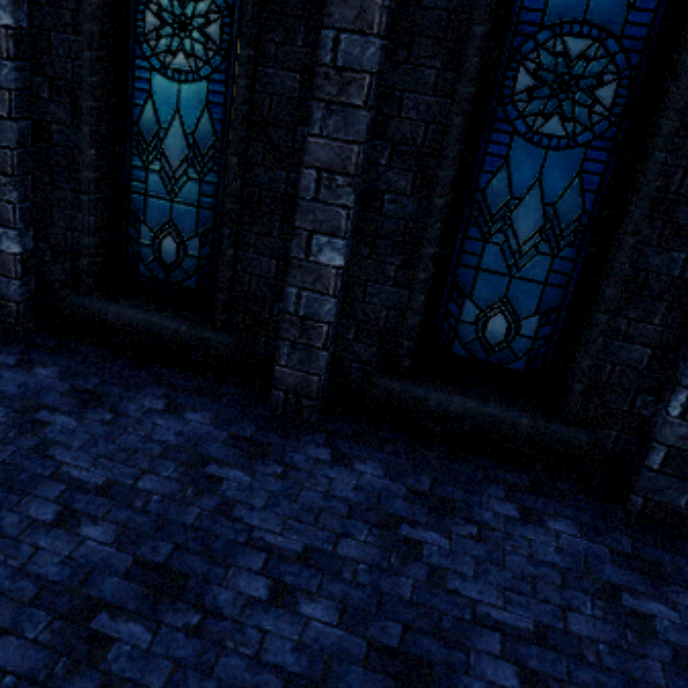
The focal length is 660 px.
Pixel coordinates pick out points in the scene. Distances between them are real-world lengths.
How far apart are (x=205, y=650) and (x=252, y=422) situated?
222 cm

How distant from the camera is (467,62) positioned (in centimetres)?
445

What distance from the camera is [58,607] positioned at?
3.70 metres

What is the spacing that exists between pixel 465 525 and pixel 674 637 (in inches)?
55.6

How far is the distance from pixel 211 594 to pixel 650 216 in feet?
12.7

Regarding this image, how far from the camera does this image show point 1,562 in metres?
3.89

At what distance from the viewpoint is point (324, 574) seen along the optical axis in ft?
14.1

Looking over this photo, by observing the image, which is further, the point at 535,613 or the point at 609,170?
the point at 609,170

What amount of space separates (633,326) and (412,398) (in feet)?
5.79

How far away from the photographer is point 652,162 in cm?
446

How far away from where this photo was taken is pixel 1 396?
17.5 feet

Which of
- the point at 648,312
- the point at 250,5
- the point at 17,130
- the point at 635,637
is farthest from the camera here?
the point at 17,130

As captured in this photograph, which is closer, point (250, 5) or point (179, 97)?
point (250, 5)

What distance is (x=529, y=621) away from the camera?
4.27m

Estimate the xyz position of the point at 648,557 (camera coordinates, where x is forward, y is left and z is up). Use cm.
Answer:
(501, -218, -153)

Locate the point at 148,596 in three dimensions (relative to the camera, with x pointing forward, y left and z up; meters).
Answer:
(3.88, 1.16, -1.47)

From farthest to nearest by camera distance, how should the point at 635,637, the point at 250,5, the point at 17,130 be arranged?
1. the point at 17,130
2. the point at 250,5
3. the point at 635,637

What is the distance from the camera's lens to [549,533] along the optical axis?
5.05m

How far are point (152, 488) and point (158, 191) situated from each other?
2658 millimetres

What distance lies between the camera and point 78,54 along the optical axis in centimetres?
517

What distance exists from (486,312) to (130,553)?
3283mm

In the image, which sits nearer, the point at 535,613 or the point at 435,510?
the point at 535,613

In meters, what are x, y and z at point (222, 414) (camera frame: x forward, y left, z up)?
(5.66, 1.07, -0.59)
